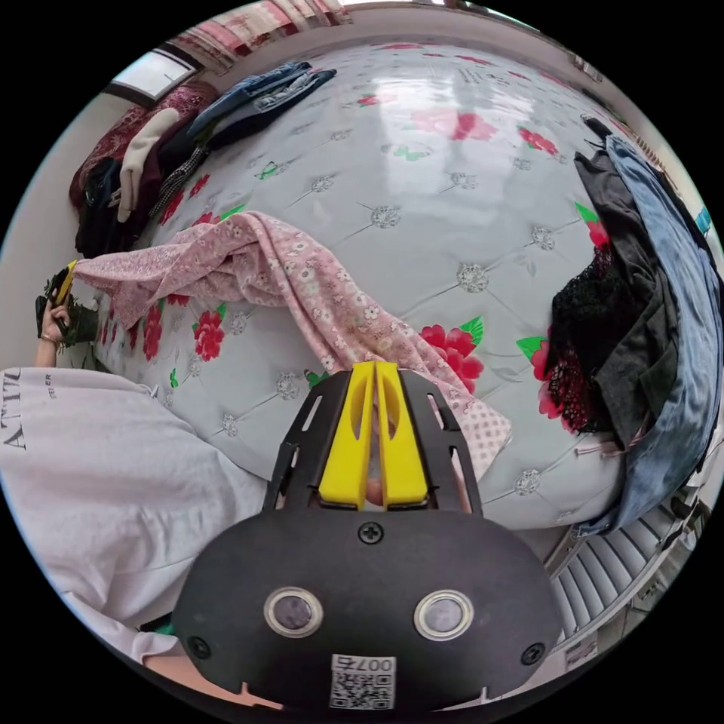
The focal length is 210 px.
### Compute the depth of pixel x=243, y=421 in camera coordinates.
25.4 cm

### From the camera, how far is pixel x=262, y=320?
24.7 cm

### How far is pixel x=479, y=200 from me, looking through this camera?
18.1 cm

### Does pixel x=224, y=422 or pixel x=394, y=246 sit farther from the camera?
pixel x=224, y=422

### What is the distance between the camera and pixel x=516, y=528?
16.9 cm

